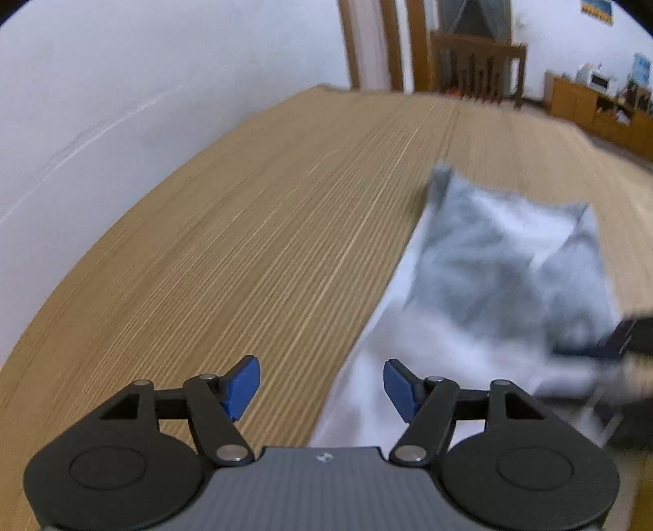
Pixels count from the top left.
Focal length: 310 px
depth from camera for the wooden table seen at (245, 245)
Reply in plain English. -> 327 mm, roughly.
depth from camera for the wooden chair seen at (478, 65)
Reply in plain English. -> 908 mm, roughly.
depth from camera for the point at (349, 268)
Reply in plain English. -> 278 mm, roughly.
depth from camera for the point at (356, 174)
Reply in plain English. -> 385 mm, roughly.
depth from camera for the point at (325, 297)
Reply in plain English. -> 262 mm, roughly.
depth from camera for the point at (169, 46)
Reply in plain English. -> 395 mm, roughly.
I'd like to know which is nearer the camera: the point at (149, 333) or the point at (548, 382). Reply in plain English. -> The point at (548, 382) is nearer the lens.
